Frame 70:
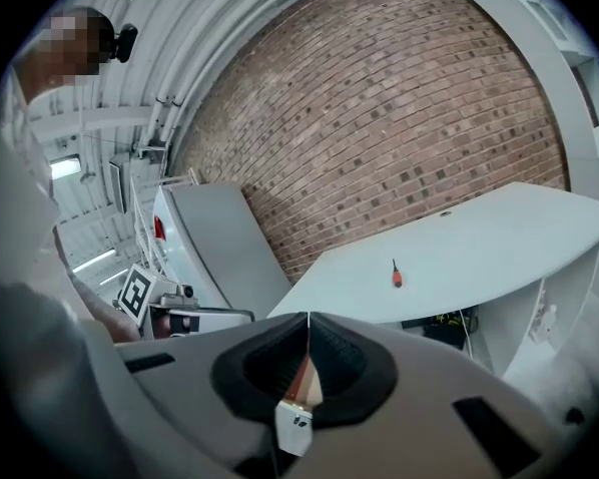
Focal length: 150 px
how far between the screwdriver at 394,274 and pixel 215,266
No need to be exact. Roughly 0.84 metres
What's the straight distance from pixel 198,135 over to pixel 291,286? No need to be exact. Roughly 1.78 metres
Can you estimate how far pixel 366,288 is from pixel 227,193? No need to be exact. Roughly 1.03 metres
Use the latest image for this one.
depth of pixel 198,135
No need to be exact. Roughly 1.25 metres
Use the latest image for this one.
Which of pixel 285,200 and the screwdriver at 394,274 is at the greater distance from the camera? Pixel 285,200
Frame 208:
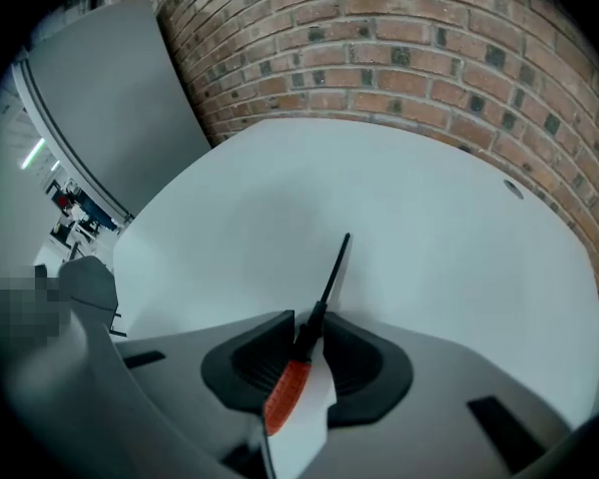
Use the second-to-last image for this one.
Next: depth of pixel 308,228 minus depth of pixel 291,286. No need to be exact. Roughly -0.17 metres
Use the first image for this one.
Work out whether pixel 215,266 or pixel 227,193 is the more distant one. Pixel 227,193
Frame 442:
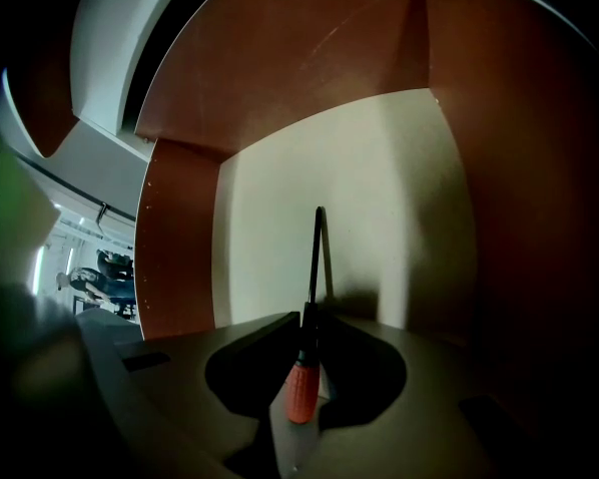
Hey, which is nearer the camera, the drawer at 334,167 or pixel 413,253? Pixel 413,253
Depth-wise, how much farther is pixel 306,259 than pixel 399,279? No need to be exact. Roughly 0.03 metres
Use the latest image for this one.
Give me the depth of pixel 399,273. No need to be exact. Roughly 0.08 metres
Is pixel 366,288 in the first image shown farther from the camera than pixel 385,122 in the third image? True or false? True
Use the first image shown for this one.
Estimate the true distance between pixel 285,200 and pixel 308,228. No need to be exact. Roughly 0.26 metres
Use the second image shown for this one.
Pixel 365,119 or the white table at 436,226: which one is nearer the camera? The white table at 436,226
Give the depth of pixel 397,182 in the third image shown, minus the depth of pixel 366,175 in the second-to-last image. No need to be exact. -0.11 metres
